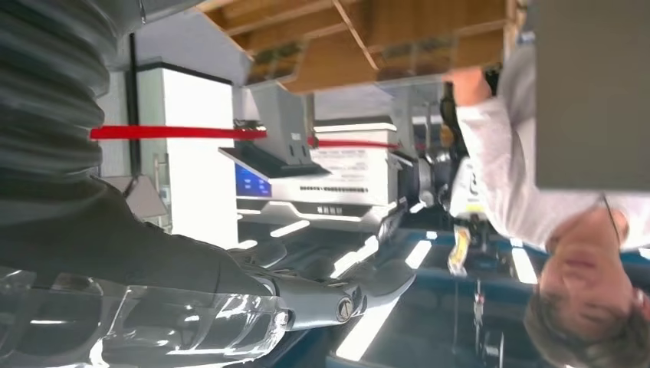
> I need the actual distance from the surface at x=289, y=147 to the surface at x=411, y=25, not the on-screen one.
They're about 47.0 inches apart.
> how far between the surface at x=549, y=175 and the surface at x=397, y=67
It's about 6.9 inches.
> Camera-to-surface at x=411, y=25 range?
Estimated at 9.5 inches.
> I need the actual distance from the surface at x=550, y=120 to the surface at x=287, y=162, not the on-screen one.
I get 45.5 inches.
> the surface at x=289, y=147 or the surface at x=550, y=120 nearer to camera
The surface at x=550, y=120 is nearer the lens.
